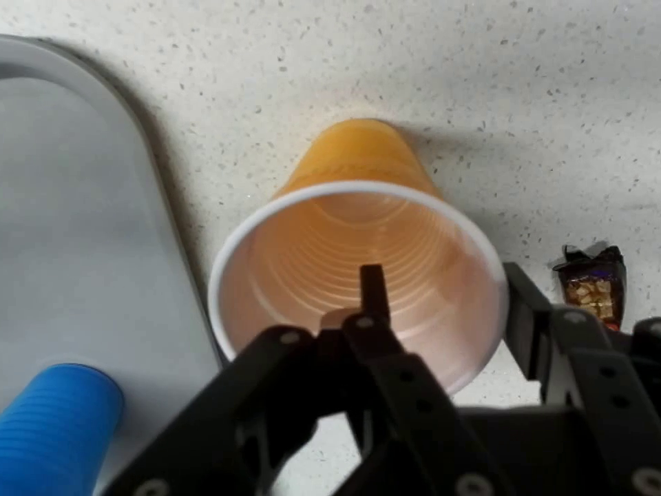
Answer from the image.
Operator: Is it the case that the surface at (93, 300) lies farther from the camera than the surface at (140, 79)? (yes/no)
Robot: Yes
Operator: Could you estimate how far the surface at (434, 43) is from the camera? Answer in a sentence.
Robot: The range from the camera to the surface at (434, 43) is 22.4 cm.
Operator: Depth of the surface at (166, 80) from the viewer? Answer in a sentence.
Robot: Relative to the camera, the surface at (166, 80) sits at a depth of 23.7 cm.
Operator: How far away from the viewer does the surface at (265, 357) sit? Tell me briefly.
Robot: The camera depth at the surface at (265, 357) is 11.2 cm.
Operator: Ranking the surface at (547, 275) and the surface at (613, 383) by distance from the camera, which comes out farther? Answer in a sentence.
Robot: Between the surface at (547, 275) and the surface at (613, 383), the one lying at greater depth is the surface at (547, 275).
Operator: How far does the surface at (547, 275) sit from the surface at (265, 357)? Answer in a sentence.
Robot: The Euclidean distance from the surface at (265, 357) to the surface at (547, 275) measures 22.3 cm.
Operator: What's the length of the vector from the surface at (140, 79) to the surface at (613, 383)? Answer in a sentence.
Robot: The surface at (140, 79) and the surface at (613, 383) are 22.8 cm apart.
